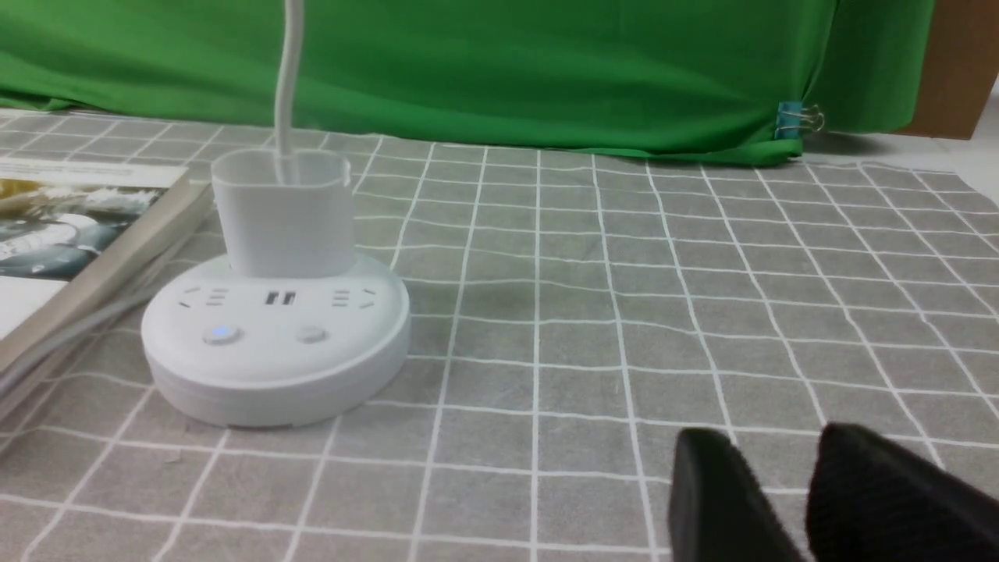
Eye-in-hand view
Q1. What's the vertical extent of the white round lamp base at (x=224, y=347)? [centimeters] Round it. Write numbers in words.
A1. three centimetres

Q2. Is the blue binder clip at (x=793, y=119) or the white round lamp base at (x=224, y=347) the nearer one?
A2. the white round lamp base

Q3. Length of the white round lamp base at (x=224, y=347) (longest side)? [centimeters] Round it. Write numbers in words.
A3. thirteen centimetres

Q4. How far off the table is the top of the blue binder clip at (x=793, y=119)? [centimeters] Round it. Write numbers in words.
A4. five centimetres

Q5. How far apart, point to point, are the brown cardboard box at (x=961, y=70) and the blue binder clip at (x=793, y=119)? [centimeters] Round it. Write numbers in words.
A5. twenty-one centimetres

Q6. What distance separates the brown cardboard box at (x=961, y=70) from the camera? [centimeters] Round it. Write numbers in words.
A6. sixty-nine centimetres

